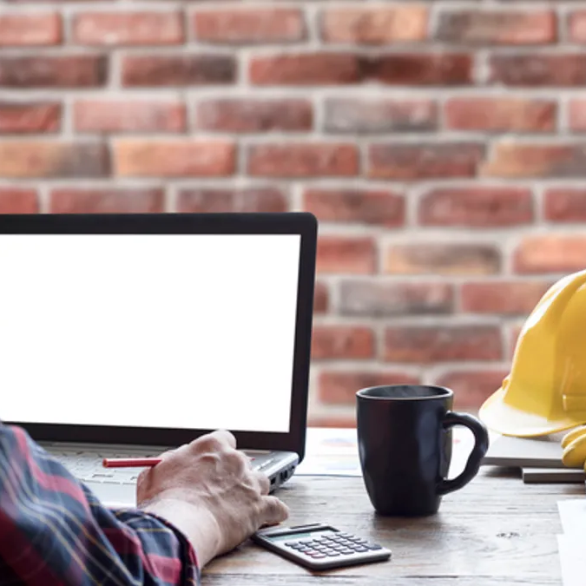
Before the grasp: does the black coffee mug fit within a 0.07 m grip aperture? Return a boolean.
False
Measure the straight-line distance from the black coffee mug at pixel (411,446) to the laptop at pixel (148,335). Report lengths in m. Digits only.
0.34
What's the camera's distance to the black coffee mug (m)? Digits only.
1.29
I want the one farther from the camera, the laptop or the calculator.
laptop
